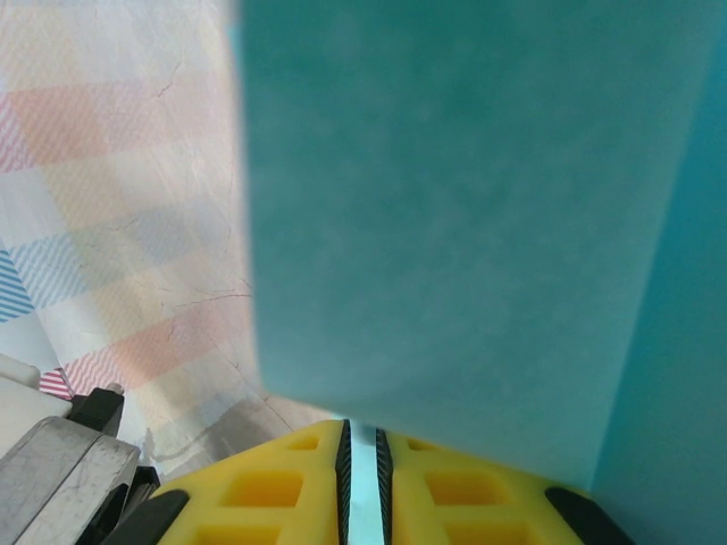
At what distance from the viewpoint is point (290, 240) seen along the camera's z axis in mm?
71

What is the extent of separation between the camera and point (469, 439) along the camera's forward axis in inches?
2.67

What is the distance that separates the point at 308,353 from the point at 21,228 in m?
0.390

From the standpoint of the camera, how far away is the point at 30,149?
229 millimetres

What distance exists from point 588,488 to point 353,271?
4.4 cm

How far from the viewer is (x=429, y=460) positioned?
0.233 feet

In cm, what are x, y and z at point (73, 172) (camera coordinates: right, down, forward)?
(-12.1, -4.3, 18.7)

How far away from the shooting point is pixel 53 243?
28.1 centimetres

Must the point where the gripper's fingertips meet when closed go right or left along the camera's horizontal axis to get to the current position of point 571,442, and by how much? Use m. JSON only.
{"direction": "right", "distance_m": 0.026}

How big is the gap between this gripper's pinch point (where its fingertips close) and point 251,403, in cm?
6.1

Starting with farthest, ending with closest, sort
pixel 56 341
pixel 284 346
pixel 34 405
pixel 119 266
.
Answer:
pixel 56 341
pixel 119 266
pixel 34 405
pixel 284 346

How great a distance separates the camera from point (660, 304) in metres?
0.047

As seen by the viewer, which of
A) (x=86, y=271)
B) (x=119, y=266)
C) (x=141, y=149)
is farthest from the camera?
(x=86, y=271)

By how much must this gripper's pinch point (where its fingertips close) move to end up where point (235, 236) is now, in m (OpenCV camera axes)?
(-0.031, -0.044, 0.015)

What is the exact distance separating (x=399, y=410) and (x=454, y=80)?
49mm

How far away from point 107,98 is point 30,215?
230 millimetres

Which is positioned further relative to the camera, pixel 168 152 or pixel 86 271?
pixel 86 271

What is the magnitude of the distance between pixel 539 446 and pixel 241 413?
0.114 meters

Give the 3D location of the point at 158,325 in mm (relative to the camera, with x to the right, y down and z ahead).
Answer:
(-82, 21, 182)

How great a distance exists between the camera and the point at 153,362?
212 mm

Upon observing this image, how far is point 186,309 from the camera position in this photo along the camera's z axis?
0.151 meters

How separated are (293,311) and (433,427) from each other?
0.096 ft

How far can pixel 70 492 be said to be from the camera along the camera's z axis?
9.2cm

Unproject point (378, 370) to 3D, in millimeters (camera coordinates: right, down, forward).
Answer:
(3, 15, 72)

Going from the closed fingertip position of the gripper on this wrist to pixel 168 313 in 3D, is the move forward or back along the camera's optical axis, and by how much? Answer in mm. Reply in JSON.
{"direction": "forward", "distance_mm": 75}

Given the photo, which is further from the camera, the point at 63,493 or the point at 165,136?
the point at 165,136

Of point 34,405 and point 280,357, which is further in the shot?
point 34,405
